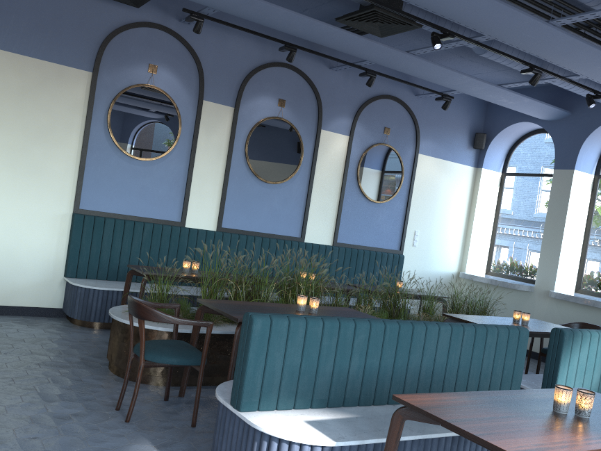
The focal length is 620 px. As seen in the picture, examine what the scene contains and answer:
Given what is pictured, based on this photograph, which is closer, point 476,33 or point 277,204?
point 476,33

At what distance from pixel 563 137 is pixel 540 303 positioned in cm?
235

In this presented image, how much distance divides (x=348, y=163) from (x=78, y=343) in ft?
14.5

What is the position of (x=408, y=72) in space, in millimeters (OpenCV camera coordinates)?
(1290, -1831, 7440)

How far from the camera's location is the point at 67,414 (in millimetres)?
3910

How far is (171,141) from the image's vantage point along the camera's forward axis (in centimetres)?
718

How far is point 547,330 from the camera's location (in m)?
5.93

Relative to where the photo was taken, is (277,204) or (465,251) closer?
(277,204)

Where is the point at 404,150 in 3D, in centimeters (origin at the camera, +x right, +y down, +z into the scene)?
(153, -110, 910)

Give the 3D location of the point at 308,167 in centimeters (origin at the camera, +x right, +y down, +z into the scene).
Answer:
(10, -78, 823)

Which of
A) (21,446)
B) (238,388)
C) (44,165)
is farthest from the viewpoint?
(44,165)

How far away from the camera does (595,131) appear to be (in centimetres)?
836

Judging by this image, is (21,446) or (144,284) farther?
(144,284)

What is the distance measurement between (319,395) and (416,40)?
5730 mm

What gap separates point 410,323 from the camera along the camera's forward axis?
12.1 ft

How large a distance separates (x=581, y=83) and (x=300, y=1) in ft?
11.8

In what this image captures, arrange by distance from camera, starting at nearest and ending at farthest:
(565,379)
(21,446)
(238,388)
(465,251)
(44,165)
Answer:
(238,388) < (21,446) < (565,379) < (44,165) < (465,251)

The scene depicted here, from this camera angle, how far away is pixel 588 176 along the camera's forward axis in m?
8.69

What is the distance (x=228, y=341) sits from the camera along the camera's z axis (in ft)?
16.5

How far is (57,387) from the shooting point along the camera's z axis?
14.4 feet

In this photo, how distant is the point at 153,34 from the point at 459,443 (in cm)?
552

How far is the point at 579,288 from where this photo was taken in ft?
28.6

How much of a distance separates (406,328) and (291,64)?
5.12m
